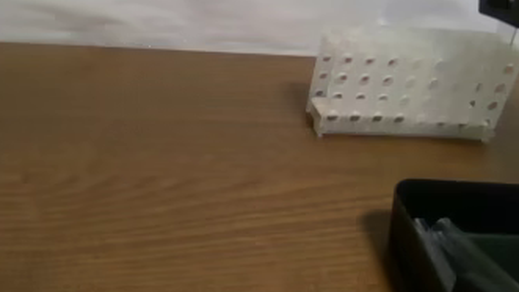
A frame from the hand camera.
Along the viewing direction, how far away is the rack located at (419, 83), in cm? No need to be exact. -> The rack located at (419, 83) sits 47 cm from the camera.
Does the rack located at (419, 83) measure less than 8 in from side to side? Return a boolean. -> true
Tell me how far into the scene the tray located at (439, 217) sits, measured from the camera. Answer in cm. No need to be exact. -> Measured from the camera, the tray located at (439, 217) is 37 cm away.
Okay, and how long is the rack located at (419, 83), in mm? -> The overall length of the rack located at (419, 83) works out to 187 mm.
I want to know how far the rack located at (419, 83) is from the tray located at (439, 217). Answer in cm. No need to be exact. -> The distance from the rack located at (419, 83) to the tray located at (439, 217) is 14 cm.
